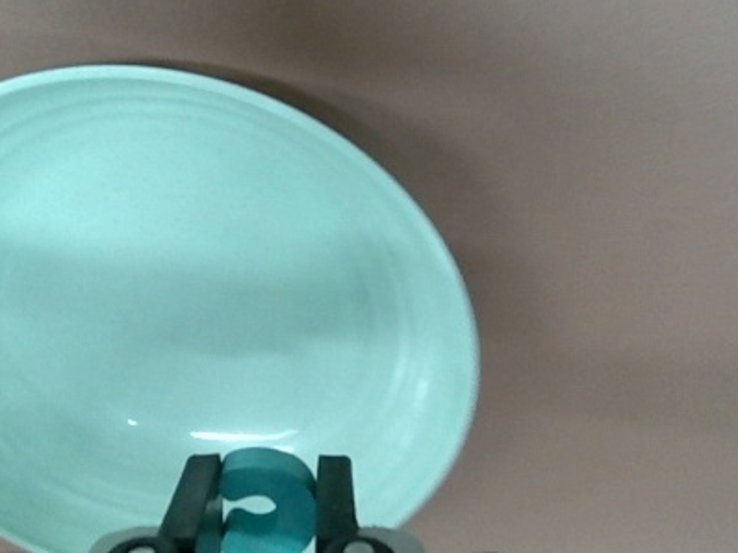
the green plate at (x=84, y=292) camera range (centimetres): 22.8
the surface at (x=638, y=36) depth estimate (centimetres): 19.5
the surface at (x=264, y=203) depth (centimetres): 21.1
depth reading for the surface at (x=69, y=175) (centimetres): 20.6
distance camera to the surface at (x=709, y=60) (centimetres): 19.9
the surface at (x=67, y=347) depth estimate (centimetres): 23.9
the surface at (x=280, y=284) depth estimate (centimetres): 22.7
